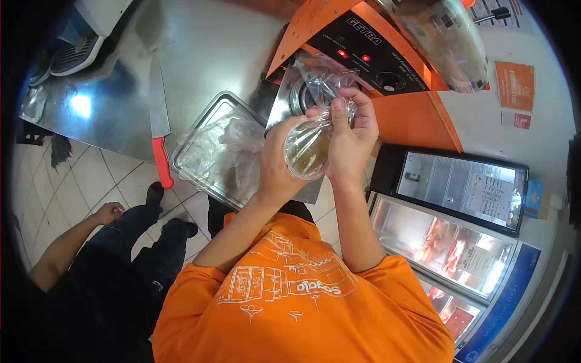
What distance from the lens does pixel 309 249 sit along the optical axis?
0.394 metres

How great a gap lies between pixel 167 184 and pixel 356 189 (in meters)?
0.417

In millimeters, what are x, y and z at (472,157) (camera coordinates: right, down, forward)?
(1477, -212, 1032)

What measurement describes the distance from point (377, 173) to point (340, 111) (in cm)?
159.7

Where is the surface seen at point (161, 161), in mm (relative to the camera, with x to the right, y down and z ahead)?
(-322, -50, 355)

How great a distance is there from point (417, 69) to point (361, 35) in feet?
0.354

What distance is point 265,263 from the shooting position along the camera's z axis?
0.294 metres

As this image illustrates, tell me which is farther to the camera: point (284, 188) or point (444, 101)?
point (444, 101)

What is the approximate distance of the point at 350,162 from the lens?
24.5 cm

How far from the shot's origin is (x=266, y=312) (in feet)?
0.675

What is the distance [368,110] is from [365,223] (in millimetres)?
178

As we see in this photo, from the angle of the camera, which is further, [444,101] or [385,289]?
[444,101]

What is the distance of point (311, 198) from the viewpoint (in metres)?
0.591

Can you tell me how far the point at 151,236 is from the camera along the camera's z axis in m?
0.895

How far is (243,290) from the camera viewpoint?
23.3 cm

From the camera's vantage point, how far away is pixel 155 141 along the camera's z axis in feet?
1.130

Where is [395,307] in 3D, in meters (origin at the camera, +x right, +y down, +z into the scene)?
(0.140, 0.178, 0.192)

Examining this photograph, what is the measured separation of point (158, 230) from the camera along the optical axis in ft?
3.204

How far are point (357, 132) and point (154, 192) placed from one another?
121.8 centimetres

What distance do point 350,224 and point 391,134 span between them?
1.555 m
